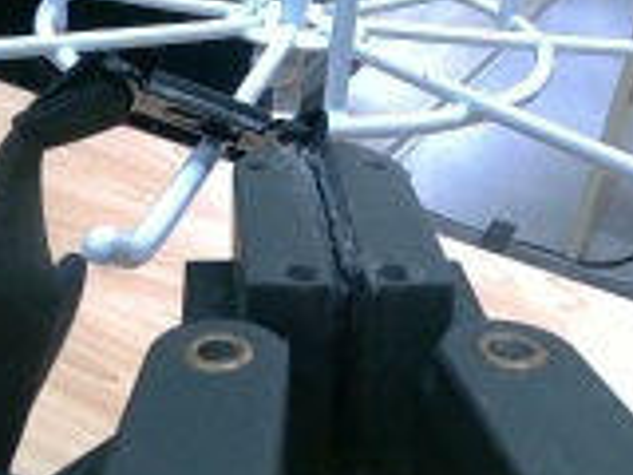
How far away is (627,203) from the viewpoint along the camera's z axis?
1.732 m

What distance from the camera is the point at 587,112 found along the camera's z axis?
85.39 inches

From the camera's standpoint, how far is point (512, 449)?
62 millimetres

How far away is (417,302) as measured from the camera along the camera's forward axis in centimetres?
7.9

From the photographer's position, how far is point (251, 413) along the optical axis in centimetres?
6.3

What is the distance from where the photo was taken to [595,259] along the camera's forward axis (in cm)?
168.8

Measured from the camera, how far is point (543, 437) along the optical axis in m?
0.063

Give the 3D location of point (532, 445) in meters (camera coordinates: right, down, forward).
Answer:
(0.015, 0.014, 0.063)

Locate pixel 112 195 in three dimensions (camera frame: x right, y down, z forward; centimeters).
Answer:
(-11.6, -2.4, 48.0)

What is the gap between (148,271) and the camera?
0.427m

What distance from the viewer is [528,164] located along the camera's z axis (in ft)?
6.398

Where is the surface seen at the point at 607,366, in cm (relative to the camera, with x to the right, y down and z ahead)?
(13.1, 5.8, 40.9)
